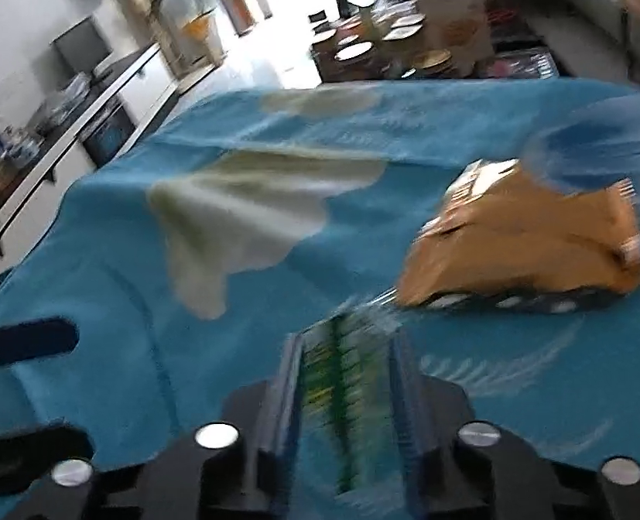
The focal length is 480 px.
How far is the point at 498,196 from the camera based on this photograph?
0.650ft

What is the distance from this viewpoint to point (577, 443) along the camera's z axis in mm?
134

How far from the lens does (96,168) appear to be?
2.12 metres

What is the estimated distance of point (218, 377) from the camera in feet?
0.70

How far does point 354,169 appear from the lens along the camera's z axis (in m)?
0.29

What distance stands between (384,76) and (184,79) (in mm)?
2384

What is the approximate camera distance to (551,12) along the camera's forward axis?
179.3cm

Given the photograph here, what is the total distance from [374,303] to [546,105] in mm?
166

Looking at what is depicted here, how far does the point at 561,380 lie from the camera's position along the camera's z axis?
0.15 metres

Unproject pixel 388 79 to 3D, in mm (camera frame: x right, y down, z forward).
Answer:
(149, -396, 985)

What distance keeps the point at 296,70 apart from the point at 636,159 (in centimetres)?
255.8

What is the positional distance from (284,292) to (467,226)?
9.4 centimetres

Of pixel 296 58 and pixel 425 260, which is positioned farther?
pixel 296 58

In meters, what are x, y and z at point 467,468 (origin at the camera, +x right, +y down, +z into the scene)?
(0.024, 0.036, 0.072)

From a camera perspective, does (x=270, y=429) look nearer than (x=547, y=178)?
Yes

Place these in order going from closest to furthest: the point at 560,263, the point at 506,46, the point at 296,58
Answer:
1. the point at 560,263
2. the point at 506,46
3. the point at 296,58

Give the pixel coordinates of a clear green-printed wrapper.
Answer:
[343, 377]

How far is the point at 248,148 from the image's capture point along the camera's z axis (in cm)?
35.1
